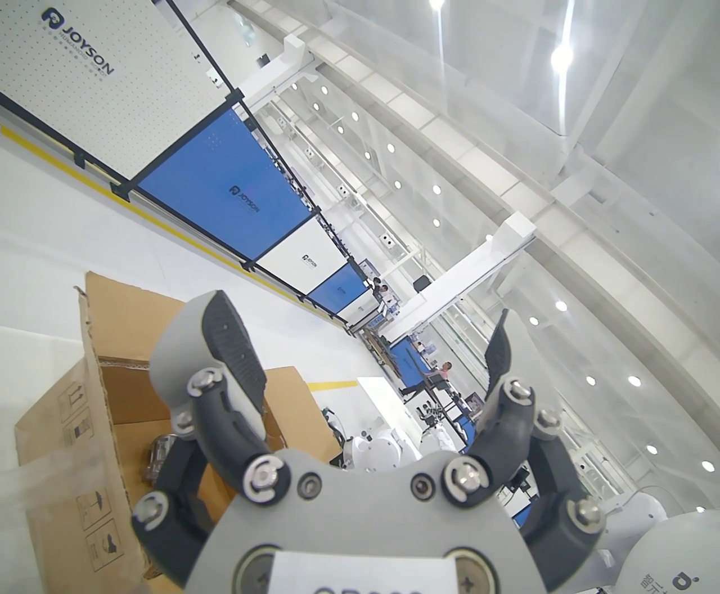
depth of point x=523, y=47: 6.02m.
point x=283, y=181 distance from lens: 2.69m.
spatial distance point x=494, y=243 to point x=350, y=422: 6.96m.
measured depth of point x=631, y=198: 6.11m.
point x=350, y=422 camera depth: 2.99m.
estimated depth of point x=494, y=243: 7.89m.
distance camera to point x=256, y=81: 9.52m.
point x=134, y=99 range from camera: 1.58m.
